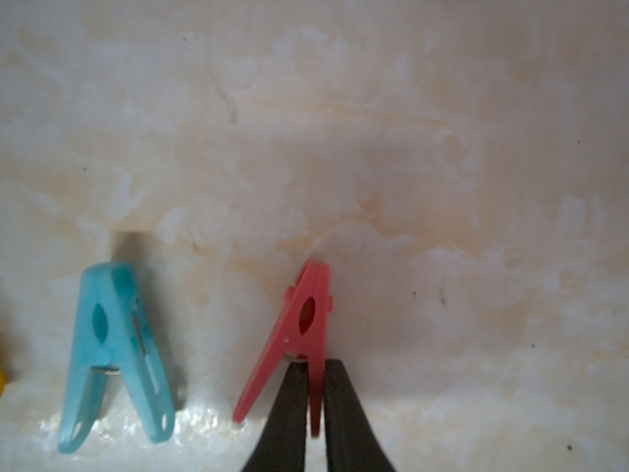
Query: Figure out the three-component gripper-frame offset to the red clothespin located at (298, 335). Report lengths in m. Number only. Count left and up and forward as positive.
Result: 0.005, 0.022, 0.000
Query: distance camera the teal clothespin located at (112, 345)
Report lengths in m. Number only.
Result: 0.078
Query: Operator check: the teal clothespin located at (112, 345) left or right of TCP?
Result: left
